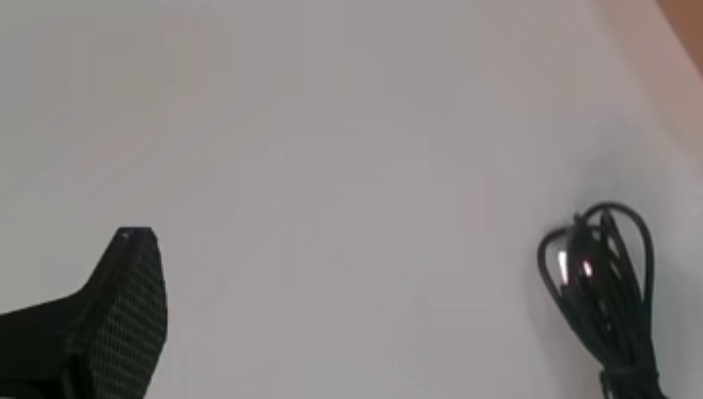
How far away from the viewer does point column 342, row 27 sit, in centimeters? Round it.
approx. 36 centimeters
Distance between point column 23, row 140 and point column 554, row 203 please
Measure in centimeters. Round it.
approx. 20 centimeters
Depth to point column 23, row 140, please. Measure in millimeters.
approx. 321 millimeters
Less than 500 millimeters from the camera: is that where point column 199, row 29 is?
yes
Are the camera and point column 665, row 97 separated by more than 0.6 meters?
no
